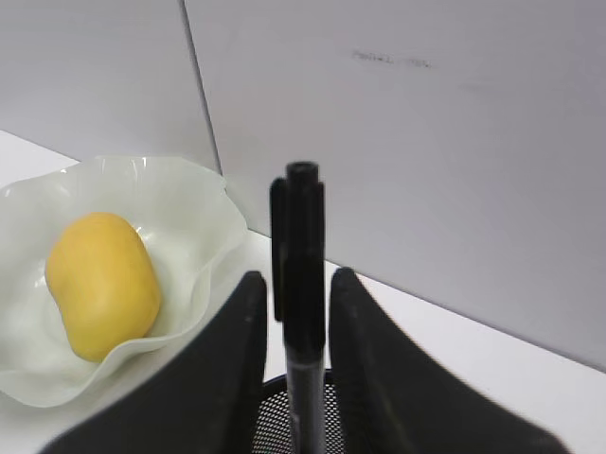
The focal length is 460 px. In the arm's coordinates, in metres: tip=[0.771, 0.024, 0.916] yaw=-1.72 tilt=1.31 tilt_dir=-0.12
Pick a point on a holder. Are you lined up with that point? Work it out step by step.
Holder: at (276, 416)
Spot straight below the gripper: (300, 307)
Gap right in the picture: about -0.019 m
Gap up in the picture: about 0.023 m (measured in the arm's xy plane; from this camera angle, the point appears below the landing spot)
Picture right, in the arm's axes = (cos(yaw), sin(yaw)) = (cos(-1.72), sin(-1.72)) = (-0.149, -0.989)
Picture up, in the arm's axes = (-sin(yaw), cos(yaw)) = (0.989, -0.149)
Move = gap right * picture right + gap up * picture up = -0.019 * (-0.149, -0.989) + 0.023 * (0.989, -0.149) = (0.026, 0.015) m
New position = tip + move = (0.771, 0.024) + (0.026, 0.015) = (0.797, 0.039) m
Length of the move = sqrt(0.026^2 + 0.015^2) = 0.030 m
Lined up (within 0.02 m)? 0.030 >= 0.02, so no
